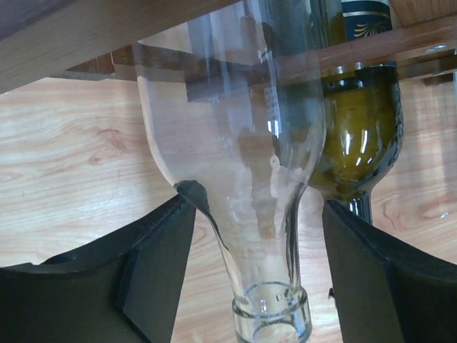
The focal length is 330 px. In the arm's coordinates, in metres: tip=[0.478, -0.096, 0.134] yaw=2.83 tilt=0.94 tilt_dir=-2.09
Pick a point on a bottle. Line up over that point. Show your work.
Bottle: pixel (352, 12)
Going straight down, the gripper lands at: (258, 204)
Gap right in the image ≈ 0.044 m
Gap up in the image ≈ 0.092 m
Image right, in the arm's axes = (cos(yaw), sin(yaw)) = (cos(2.83), sin(2.83)) = (-0.952, 0.307)
Image up, in the arm's axes = (-sin(yaw), cos(yaw)) = (-0.307, -0.952)
Move = gap right × image right + gap up × image up = 0.044 × (-0.952, 0.307) + 0.092 × (-0.307, -0.952) = (-0.070, -0.074) m
Goal = tip + move = (0.478, -0.096) + (-0.070, -0.074) = (0.408, -0.170) m
Distance to move = √((-0.070)² + (-0.074)²) = 0.102 m
Lined up before moving (within 0.02 m)? 0.102 ≥ 0.02, so no
